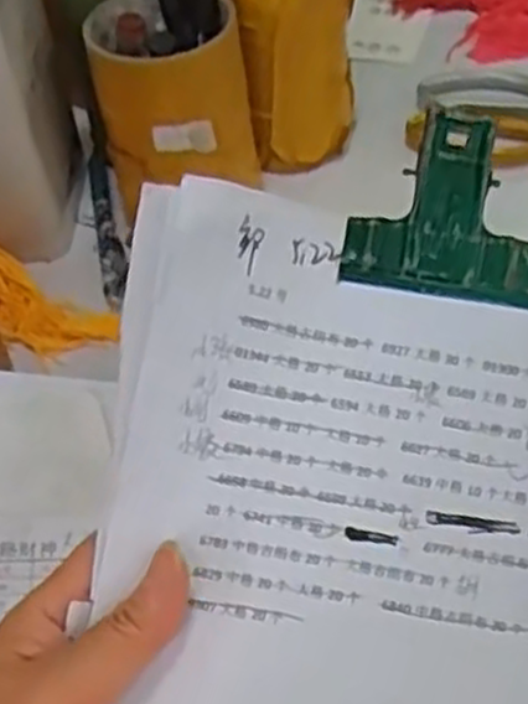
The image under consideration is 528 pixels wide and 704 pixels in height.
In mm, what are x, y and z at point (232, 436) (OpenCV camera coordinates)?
(-11, 30, 340)

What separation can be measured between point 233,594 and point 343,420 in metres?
0.072

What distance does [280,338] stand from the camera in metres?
0.345

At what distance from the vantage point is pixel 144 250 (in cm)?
33.2

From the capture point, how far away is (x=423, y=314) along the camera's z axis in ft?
1.139

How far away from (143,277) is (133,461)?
0.205 ft

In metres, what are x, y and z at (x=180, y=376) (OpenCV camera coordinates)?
(-0.029, 0.009, 0.334)

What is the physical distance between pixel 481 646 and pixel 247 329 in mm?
136

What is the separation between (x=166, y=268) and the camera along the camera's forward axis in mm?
328

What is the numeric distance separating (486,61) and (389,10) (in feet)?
0.324

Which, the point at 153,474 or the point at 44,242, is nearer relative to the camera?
the point at 153,474

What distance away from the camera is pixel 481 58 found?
69.3 cm

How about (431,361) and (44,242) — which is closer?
(431,361)

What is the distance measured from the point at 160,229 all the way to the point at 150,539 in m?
0.105

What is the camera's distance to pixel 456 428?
1.109 ft

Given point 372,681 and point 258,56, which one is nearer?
point 372,681

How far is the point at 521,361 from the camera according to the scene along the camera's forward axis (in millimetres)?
342

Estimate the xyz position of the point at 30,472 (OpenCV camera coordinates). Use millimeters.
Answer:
(-106, 55, 438)

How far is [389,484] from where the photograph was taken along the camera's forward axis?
1.107 feet

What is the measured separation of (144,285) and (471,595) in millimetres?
154

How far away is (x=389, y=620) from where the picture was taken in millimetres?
324
